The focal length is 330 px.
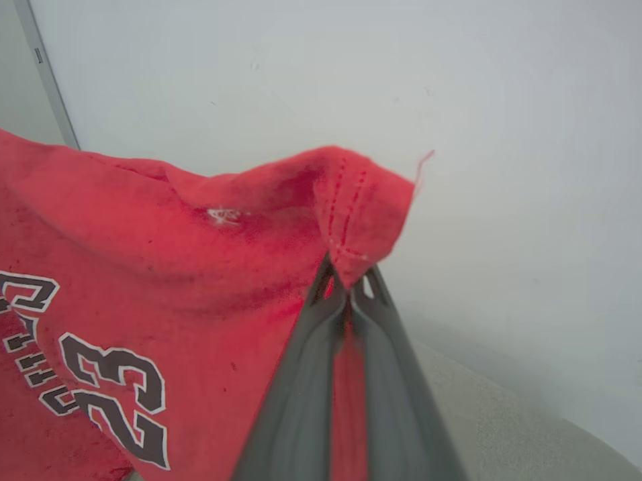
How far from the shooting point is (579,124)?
0.363 metres

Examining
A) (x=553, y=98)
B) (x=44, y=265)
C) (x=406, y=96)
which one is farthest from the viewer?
(x=406, y=96)

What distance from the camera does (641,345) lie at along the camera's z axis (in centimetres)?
45.0

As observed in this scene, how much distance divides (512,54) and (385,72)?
0.161 metres

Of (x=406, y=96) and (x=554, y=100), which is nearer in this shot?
(x=554, y=100)

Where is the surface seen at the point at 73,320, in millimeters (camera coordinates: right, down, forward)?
(-158, 51, 218)

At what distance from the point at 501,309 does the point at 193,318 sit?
1.765 ft

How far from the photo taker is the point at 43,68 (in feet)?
2.882

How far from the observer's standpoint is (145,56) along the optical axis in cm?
66.6

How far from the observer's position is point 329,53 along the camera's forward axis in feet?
1.566

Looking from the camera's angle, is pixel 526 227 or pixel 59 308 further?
pixel 526 227

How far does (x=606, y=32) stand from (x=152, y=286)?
0.479 metres

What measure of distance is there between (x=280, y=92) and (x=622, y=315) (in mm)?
639

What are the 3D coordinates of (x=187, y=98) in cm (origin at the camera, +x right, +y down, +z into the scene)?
(-26.5, -28.4, 66.9)

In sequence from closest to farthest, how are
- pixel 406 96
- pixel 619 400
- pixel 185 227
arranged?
pixel 185 227 < pixel 406 96 < pixel 619 400

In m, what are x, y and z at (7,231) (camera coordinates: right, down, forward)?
(-0.192, -0.006, 0.207)

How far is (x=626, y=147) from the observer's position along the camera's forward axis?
349 millimetres

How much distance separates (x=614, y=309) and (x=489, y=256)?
0.629 feet

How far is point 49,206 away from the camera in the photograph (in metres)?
0.175

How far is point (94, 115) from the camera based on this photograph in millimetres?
864

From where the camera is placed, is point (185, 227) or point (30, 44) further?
point (30, 44)

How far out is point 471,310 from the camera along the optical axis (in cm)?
58.1

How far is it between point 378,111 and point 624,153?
1.039ft
